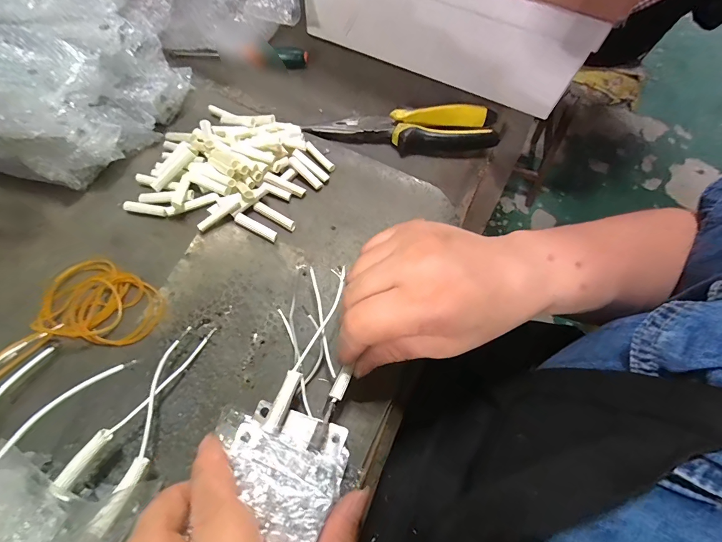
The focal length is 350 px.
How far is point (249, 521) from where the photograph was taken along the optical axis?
0.148 m

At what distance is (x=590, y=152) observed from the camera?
1.456m

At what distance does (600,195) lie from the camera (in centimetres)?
141.6

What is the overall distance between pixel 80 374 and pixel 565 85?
18.57 inches

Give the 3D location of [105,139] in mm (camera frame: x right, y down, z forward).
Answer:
(-213, -110, 290)

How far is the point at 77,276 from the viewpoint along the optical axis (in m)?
0.255

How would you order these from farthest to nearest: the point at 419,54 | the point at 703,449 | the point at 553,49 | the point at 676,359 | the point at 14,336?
1. the point at 419,54
2. the point at 553,49
3. the point at 14,336
4. the point at 676,359
5. the point at 703,449

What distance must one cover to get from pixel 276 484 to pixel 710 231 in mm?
322

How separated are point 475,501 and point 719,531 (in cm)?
8.6

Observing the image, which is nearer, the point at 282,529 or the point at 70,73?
the point at 282,529

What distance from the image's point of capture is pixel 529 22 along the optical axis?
11.87 inches

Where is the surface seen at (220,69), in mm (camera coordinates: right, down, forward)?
(-154, -221, 381)

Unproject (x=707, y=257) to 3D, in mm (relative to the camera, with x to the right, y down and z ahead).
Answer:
(226, -9, 226)

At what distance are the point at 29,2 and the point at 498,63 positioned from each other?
40.4cm

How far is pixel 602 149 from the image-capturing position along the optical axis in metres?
1.500

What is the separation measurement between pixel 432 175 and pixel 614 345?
20.1 cm

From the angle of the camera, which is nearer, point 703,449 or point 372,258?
point 703,449

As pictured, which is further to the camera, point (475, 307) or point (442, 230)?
point (442, 230)

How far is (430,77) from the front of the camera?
0.388m

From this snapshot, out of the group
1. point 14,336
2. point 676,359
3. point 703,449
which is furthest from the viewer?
point 14,336

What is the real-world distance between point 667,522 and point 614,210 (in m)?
1.644

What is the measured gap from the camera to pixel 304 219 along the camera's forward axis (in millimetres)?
297

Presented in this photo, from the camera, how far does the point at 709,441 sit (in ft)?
0.427
